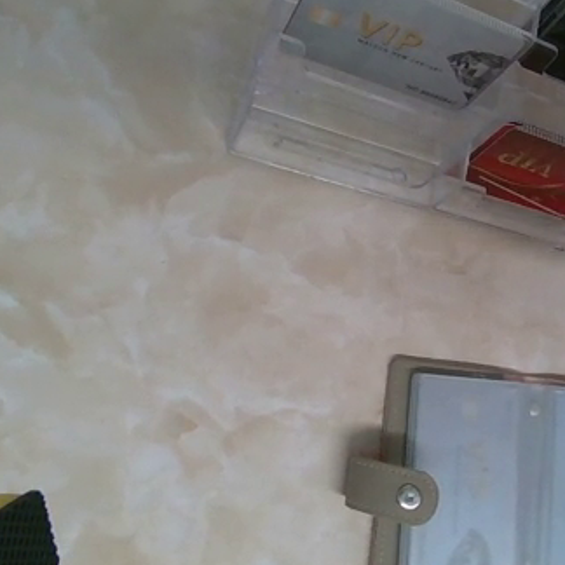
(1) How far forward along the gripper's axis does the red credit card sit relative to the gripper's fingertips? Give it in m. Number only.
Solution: 0.239
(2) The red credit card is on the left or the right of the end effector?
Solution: right
